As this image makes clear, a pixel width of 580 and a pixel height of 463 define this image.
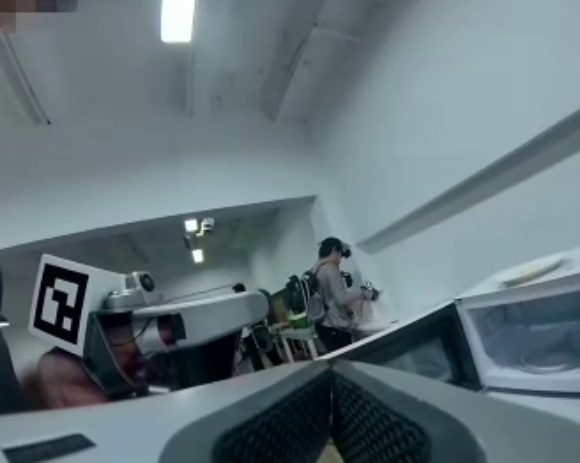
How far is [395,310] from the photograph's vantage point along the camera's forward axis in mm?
2189

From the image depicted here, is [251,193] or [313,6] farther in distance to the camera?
[251,193]

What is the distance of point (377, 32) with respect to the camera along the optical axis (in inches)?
70.32

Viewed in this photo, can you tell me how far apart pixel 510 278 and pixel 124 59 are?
9.802 feet

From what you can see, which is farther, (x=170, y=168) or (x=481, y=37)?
(x=170, y=168)

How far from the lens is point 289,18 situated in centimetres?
193.8

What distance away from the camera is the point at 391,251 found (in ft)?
7.836

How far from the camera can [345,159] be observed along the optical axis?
100.57 inches

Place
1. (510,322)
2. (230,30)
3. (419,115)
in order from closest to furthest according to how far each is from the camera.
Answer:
(510,322) → (419,115) → (230,30)

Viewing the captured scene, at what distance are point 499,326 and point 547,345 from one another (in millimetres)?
143

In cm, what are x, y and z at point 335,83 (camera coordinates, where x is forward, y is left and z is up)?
(245.9, -41.3, 148.7)

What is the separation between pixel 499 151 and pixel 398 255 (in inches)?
53.24

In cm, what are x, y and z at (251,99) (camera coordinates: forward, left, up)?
(286.8, 45.8, 147.3)

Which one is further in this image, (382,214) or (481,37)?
(382,214)

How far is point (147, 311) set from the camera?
0.618 feet

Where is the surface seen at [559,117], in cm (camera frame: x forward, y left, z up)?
(80.0, -121.8, 55.0)

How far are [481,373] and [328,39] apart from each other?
2566 mm

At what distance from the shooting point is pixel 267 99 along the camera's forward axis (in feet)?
9.467

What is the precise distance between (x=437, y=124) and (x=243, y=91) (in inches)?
80.86

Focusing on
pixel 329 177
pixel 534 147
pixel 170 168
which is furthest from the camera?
pixel 329 177

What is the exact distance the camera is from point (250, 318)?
19.9 centimetres

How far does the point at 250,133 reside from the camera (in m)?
2.878

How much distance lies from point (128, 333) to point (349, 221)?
264.5 centimetres
